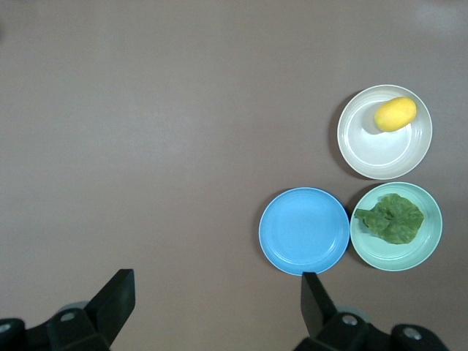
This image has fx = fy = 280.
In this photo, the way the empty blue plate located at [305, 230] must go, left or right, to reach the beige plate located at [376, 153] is right.
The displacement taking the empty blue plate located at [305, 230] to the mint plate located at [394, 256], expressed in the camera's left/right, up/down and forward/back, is 7.9 in to the right, 2.3 in down and 0.1 in back.
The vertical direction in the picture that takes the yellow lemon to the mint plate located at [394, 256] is down.
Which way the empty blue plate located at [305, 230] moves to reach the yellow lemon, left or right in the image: right.
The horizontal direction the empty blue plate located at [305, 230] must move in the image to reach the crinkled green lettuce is right.
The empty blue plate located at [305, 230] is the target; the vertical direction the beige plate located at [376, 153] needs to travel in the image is down.
